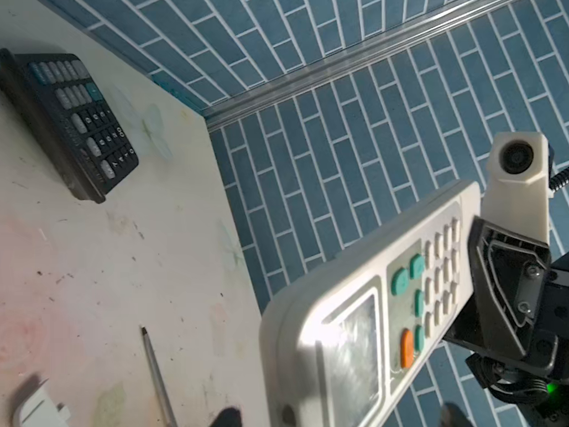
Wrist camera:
In this picture, the orange-handled screwdriver located at (164, 406) is positioned, with respect to the black calculator located at (66, 124), to the right.
Toward the black calculator located at (66, 124), the orange-handled screwdriver located at (164, 406) must move in the image in this vertical direction: up.
